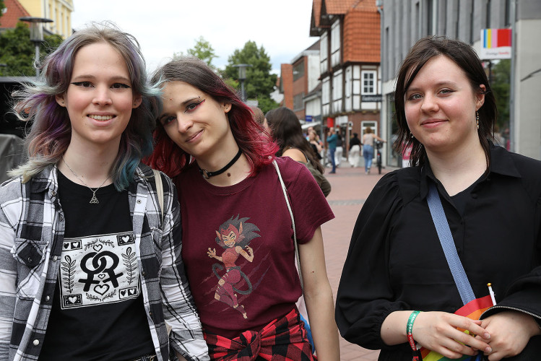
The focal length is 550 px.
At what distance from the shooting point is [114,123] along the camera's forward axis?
2049 millimetres

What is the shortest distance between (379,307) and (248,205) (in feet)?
2.19

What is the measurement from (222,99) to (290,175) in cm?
44

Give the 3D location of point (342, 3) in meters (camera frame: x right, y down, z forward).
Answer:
(5.42, -13.30, 41.53)

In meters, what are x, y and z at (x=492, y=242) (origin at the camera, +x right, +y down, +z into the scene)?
(0.76, 0.21, 1.90)

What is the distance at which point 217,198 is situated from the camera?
7.63ft

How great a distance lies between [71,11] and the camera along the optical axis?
2415 inches

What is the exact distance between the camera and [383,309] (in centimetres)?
202

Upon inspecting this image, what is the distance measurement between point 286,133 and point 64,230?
142 inches

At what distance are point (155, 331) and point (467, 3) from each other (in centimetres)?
1906

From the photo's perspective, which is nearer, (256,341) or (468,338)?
(468,338)

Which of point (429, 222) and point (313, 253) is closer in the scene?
point (429, 222)

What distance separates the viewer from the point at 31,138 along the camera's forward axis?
221cm

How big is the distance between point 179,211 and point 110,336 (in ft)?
1.88

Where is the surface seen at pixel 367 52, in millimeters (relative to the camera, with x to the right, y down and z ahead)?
(6845, -9068, 39156)

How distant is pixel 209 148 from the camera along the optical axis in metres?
2.30

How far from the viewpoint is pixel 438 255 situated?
6.37 ft

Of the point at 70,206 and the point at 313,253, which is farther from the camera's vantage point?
the point at 313,253

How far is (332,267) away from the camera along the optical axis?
23.6ft

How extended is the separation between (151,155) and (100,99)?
20.5 inches

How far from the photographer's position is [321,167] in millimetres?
5496
